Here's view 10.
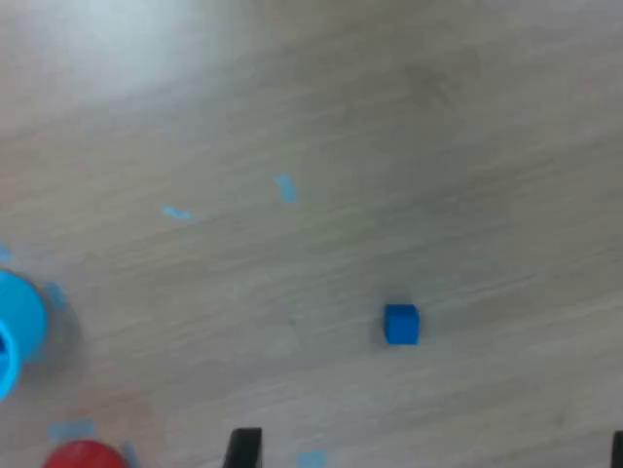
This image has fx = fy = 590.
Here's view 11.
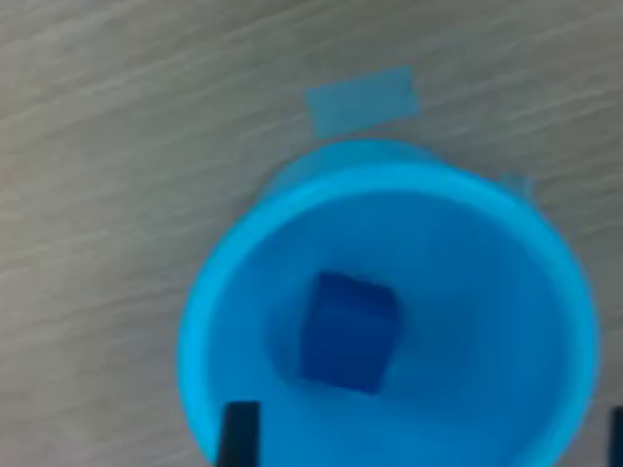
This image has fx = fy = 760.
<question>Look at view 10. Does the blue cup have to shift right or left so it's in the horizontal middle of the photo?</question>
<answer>Right</answer>
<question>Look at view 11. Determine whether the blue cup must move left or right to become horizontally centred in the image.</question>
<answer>Left</answer>
